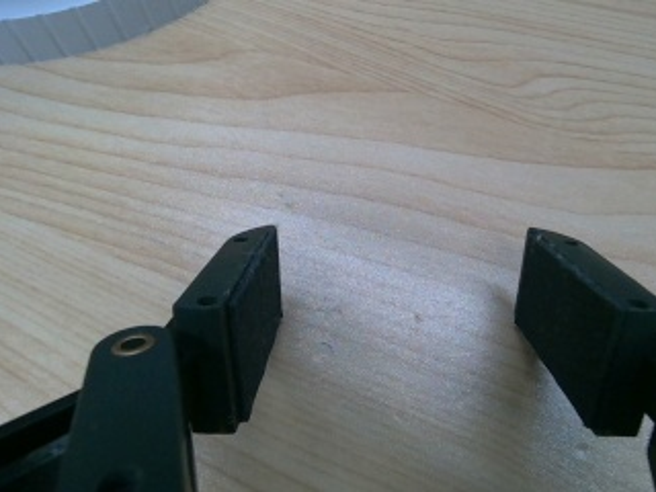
Who's farther from the camera here, the spot at pixel (402, 345) or the spot at pixel (345, 154)?
(a) the spot at pixel (345, 154) (b) the spot at pixel (402, 345)
(a)
how far away is the spot at pixel (652, 109) from the camera in this shot
(a) 26.4 cm (b) 3.4 cm (c) 6.8 cm (d) 13.4 cm
(d)
Can you tell if the spot at pixel (9, 83) is closer to the camera than the spot at pixel (384, 351)?
(a) Yes (b) No
(b)
What distance is the spot at pixel (103, 119) from the camera at?
(a) 14.5 cm (b) 26.9 cm (c) 7.8 cm
(a)
